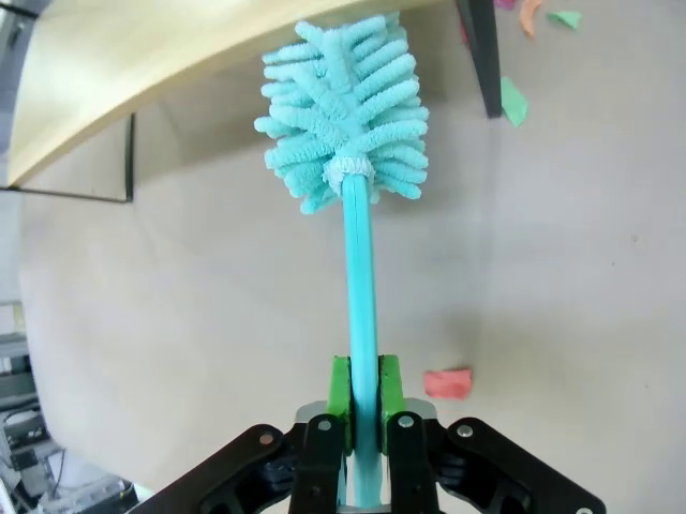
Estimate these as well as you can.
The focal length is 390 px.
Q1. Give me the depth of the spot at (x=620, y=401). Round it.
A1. 22 centimeters

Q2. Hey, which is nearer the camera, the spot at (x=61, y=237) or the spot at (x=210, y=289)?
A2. the spot at (x=210, y=289)

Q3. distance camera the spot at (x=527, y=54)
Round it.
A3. 24 centimeters

